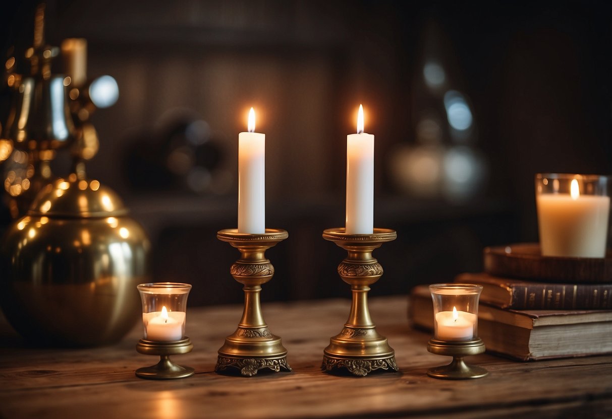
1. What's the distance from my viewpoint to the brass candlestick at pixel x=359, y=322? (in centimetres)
121.5
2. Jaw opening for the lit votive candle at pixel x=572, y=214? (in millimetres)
88
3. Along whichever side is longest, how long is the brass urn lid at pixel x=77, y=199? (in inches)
4.1
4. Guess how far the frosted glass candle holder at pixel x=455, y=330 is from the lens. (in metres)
1.178
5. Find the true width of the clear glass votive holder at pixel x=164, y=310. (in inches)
2.4
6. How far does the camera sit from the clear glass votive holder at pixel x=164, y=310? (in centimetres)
118.4
